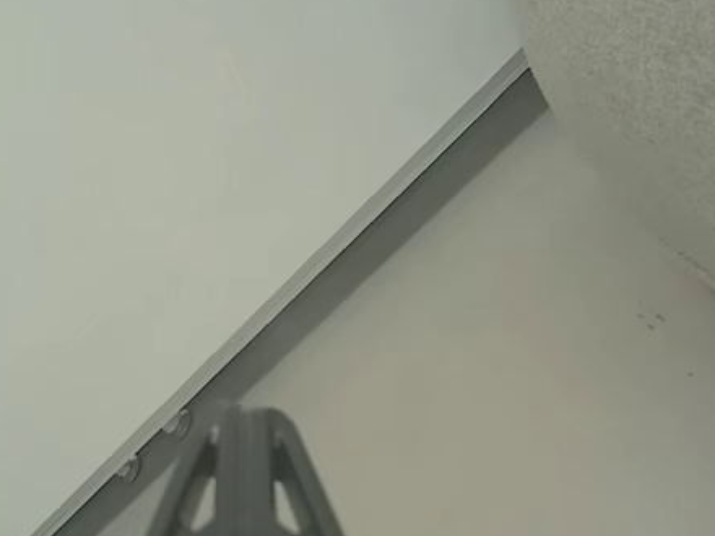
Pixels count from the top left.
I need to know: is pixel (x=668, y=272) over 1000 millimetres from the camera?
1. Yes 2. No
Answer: 2
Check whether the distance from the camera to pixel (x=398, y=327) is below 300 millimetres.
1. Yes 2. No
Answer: 2
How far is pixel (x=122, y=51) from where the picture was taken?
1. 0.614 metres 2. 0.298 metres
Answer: 1
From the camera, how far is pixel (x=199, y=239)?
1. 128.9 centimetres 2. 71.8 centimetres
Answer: 2
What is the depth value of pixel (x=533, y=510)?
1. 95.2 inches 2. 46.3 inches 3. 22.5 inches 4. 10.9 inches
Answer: 3
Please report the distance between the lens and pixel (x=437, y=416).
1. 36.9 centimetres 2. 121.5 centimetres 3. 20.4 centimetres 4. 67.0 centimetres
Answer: 4
